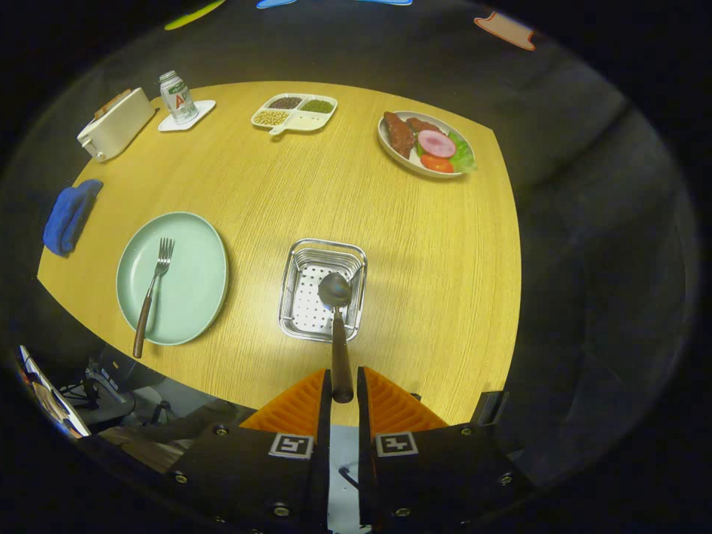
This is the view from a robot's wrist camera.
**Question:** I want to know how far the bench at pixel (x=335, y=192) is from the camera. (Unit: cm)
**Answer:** 36.4 cm

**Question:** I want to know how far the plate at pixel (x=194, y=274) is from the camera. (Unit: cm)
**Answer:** 29.1 cm

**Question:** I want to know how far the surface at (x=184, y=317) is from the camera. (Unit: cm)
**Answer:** 27.3 cm

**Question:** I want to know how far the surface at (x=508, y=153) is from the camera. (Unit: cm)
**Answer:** 52.1 cm

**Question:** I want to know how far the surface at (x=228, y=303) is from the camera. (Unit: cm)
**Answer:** 29.6 cm

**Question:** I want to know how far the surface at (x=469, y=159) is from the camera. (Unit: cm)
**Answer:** 38.7 cm

